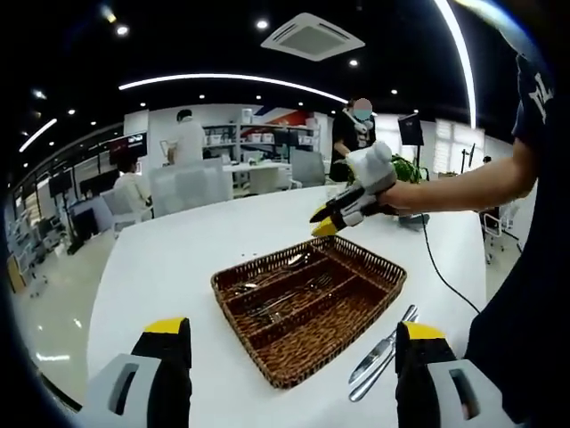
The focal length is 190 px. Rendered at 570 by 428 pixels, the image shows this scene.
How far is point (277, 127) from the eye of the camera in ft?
13.749

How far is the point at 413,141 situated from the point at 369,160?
1914mm

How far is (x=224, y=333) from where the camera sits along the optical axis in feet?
0.888

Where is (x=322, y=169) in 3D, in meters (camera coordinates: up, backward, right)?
(0.757, -2.236, 0.337)

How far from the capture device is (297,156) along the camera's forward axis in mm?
2094

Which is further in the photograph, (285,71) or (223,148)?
(223,148)

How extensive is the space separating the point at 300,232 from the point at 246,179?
379.7 centimetres

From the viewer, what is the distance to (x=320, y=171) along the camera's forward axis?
2221 millimetres

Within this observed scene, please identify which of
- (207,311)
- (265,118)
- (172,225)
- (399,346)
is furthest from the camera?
(265,118)

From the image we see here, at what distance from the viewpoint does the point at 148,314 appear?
0.886ft

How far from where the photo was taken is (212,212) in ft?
2.684

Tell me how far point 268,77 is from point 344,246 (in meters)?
4.140

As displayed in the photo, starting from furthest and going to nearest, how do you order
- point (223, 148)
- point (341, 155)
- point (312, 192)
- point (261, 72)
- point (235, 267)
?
point (223, 148) → point (261, 72) → point (341, 155) → point (312, 192) → point (235, 267)

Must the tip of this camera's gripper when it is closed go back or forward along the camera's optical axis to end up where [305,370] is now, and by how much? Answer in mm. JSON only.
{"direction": "forward", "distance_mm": 60}

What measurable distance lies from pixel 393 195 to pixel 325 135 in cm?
561.1

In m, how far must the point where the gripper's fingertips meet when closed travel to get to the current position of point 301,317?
0.188

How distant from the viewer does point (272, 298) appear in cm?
35.0

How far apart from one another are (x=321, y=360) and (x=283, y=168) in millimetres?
2820

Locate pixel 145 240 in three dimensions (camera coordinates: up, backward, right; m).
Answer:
(-0.035, -0.549, -0.572)

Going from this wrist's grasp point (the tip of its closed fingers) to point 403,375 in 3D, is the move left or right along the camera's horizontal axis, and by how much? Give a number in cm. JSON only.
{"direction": "right", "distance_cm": 5.1}

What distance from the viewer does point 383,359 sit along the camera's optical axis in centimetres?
22.1

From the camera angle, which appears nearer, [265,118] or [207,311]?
[207,311]

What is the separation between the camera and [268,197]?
1056 millimetres

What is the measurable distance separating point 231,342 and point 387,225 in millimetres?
711

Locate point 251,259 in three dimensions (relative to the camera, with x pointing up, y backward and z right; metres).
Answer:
(-0.075, -0.488, -0.117)

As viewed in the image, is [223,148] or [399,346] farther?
[223,148]

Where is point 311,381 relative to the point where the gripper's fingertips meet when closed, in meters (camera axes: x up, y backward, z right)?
(-0.159, -0.077, 0.024)
